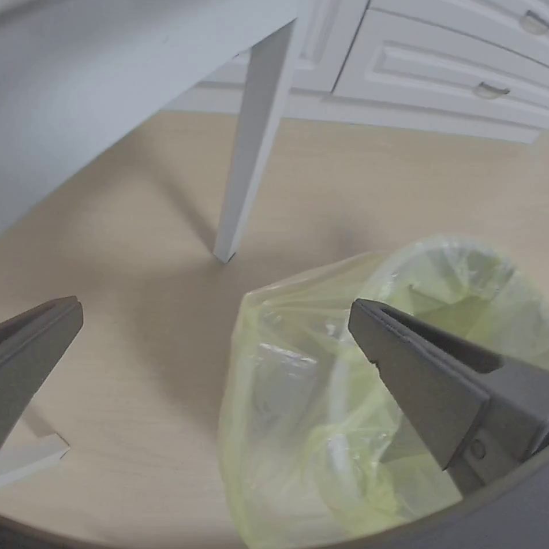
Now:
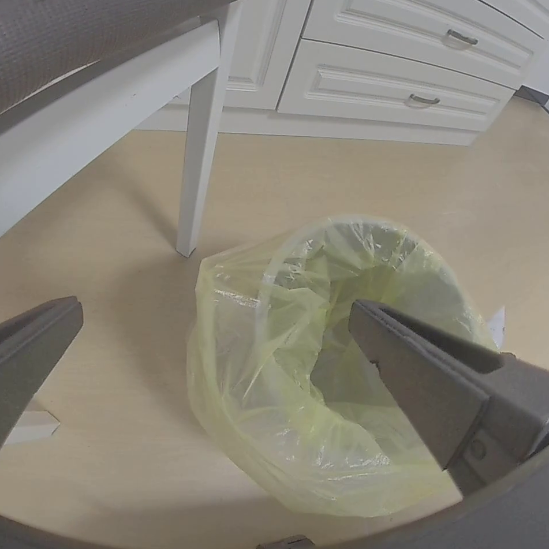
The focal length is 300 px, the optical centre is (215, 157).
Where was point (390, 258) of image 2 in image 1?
[485, 288]
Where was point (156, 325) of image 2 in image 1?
[186, 344]
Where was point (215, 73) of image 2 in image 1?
[290, 27]
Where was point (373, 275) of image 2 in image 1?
[458, 307]
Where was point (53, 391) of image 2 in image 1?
[63, 411]
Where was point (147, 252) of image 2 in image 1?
[179, 255]
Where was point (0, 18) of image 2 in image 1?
moved
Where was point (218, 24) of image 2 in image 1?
out of view
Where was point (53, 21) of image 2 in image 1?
moved
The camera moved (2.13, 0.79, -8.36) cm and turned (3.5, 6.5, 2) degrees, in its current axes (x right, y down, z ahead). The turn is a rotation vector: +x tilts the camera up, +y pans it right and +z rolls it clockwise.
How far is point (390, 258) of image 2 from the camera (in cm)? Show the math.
Same point in image 1: (485, 288)
Lens distortion: too large to triangulate
Depth by eye ≈ 29.7 cm
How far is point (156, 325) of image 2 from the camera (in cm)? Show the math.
Same point in image 1: (186, 344)
Lens distortion: too large to triangulate
Depth by eye ≈ 39.8 cm
